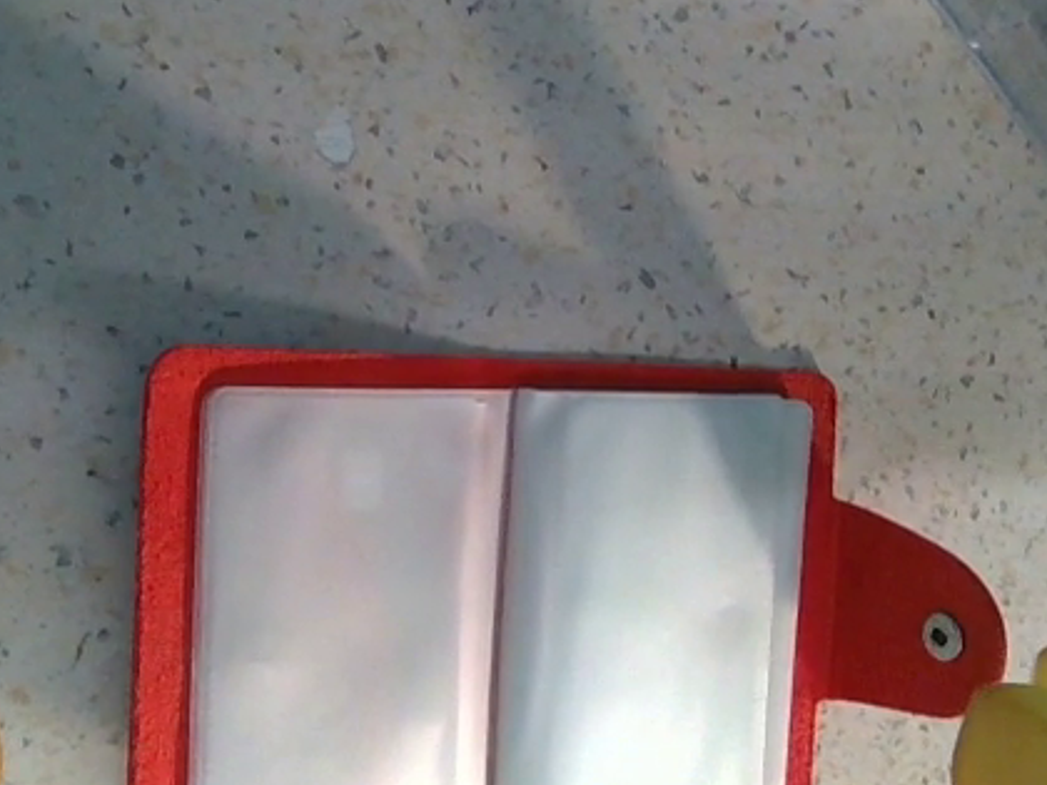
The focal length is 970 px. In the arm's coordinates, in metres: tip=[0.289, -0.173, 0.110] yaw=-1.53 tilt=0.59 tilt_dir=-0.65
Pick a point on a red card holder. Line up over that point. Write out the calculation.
Red card holder: at (898, 626)
Going straight down, the gripper lands at: (288, 558)
Gap right in the picture ~ 0.129 m
Gap up in the picture ~ -0.023 m
Picture right, in the arm's axes = (cos(yaw), sin(yaw)) = (cos(-1.53), sin(-1.53)) = (0.041, -0.999)
Picture up, in the arm's axes = (-sin(yaw), cos(yaw)) = (0.999, 0.041)
Move = gap right * picture right + gap up * picture up = 0.129 * (0.041, -0.999) + (-0.023) * (0.999, 0.041) = (-0.018, -0.130) m
Target = tip + move = (0.289, -0.173) + (-0.018, -0.130) = (0.271, -0.303) m
Distance to move = sqrt((-0.018)**2 + (-0.130)**2) = 0.131 m
Lined up before moving (within 0.02 m)? 0.131 >= 0.02, so no
